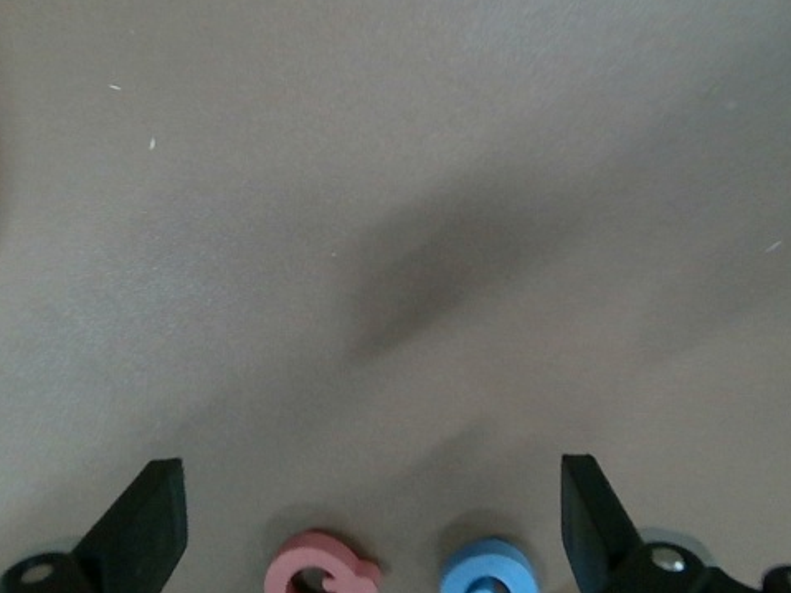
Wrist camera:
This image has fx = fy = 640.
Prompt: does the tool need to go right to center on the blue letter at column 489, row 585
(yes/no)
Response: Yes

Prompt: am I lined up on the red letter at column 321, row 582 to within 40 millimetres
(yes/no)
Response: No

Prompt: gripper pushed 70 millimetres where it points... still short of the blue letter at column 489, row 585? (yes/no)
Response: No

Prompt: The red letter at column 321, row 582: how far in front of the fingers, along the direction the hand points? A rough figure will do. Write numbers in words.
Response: Fifty-three millimetres

